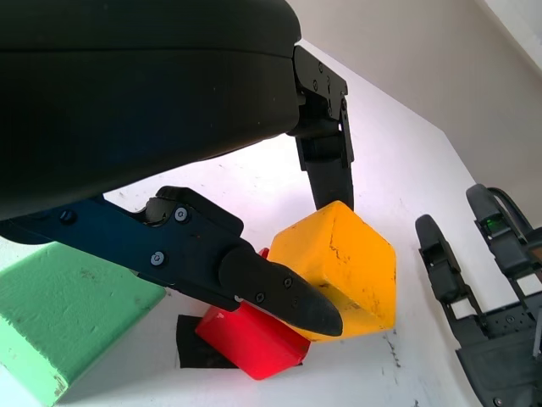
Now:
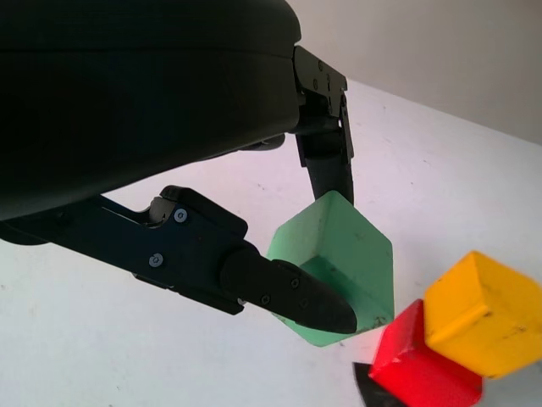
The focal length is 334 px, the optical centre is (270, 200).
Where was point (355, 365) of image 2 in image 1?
[181, 318]
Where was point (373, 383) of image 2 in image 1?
[199, 340]
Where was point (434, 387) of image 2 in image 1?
[262, 346]
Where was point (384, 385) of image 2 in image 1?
[211, 342]
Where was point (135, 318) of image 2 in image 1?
out of view
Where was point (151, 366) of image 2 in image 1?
out of view
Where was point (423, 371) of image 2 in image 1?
[250, 328]
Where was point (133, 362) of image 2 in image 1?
out of view
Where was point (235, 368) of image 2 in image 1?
out of view
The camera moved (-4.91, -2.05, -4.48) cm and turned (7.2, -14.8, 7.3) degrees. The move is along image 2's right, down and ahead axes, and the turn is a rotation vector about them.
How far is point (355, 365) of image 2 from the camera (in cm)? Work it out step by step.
Same point in image 1: (181, 318)
Lens distortion: small
With the camera's turn undone = (181, 318) rotated by (-7.2, 14.8, -7.3) degrees = (285, 369)
Shift in x = 285 − 355 = -70 px
Pixels from centre = 285 − 270 = 15 px
Depth = (focal length × move right − pixels from centre × move ahead) ÷ shift = (334 × (-4.91) − 15 × (-4.48)) ÷ (-70) = (-1639.94 − (-67.2)) ÷ (-70) = -1572.74 ÷ (-70) = 22.5 cm
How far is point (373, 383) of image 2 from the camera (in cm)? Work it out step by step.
Same point in image 1: (199, 340)
Lens distortion: small
With the camera's turn undone = (199, 340) rotated by (-7.2, 14.8, -7.3) degrees = (306, 393)
Shift in x = 306 − 373 = -67 px
Pixels from centre = 306 − 270 = 36 px
Depth = (focal length × move right − pixels from centre × move ahead) ÷ shift = (334 × (-4.91) − 36 × (-4.48)) ÷ (-67) = (-1639.94 − (-161.28)) ÷ (-67) = -1478.66 ÷ (-67) = 22.1 cm
